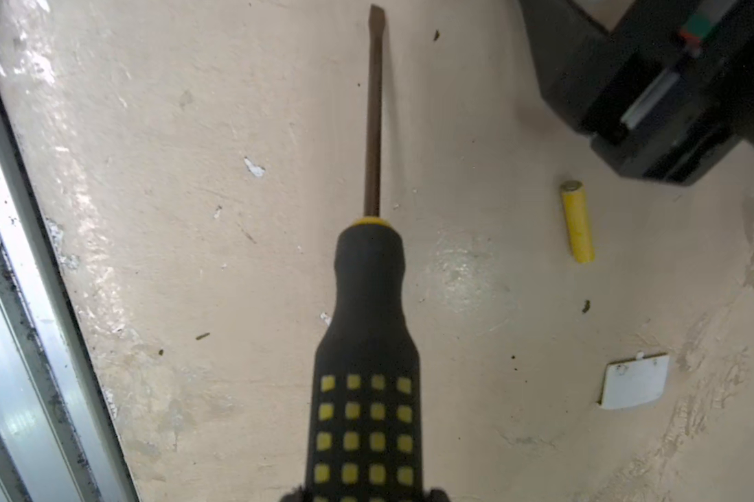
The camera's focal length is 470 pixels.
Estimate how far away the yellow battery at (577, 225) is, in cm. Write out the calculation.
Real size ≈ 4.4 cm
Opposite edges: (571, 180), (583, 263)
Size in pixels = √((583 − 571)² + (263 − 180)²) = 84 px
Depth = focal length × real size / size in pixels = 470 × 4.4 / 84 = 24.6 cm
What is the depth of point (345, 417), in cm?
8.1
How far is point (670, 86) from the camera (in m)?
0.125
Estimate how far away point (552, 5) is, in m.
0.155
